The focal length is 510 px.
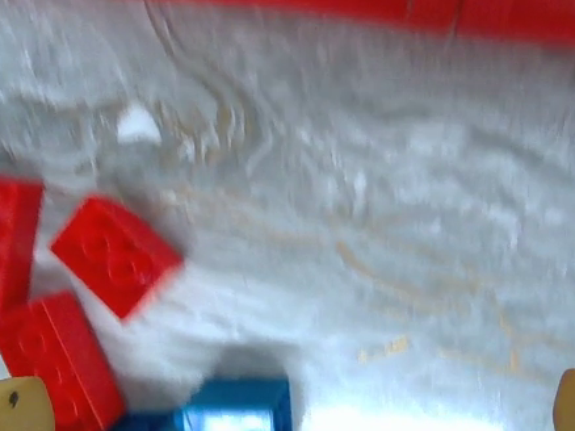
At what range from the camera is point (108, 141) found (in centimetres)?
23.8

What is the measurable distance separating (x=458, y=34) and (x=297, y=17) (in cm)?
6.8

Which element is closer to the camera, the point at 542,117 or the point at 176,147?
the point at 542,117

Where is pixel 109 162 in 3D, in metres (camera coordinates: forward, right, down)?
(0.239, -0.083, -0.025)

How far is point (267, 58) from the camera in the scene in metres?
0.221

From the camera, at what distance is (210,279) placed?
0.765 ft

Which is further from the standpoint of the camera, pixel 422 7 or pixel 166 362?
pixel 166 362

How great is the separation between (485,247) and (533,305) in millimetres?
30

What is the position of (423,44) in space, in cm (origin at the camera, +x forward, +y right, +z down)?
(20.8, 5.6, -7.1)

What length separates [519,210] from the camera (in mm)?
206

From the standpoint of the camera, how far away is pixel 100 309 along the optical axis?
0.803ft

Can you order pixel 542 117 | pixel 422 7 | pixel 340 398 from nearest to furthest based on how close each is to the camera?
pixel 422 7 < pixel 542 117 < pixel 340 398

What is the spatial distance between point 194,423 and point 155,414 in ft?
0.139

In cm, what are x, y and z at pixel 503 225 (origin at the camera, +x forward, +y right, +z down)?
(20.7, 8.8, 0.4)

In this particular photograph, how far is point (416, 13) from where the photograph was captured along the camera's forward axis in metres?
0.177

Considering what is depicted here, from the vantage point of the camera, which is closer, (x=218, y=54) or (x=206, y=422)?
(x=206, y=422)

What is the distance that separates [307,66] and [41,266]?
15.8 cm

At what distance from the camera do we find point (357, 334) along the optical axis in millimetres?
222

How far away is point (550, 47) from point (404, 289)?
11.4 cm

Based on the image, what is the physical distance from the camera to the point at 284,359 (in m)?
0.229

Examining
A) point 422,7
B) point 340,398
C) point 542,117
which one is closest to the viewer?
point 422,7

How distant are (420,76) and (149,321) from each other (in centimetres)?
16.3

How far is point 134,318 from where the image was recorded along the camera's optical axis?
242 millimetres
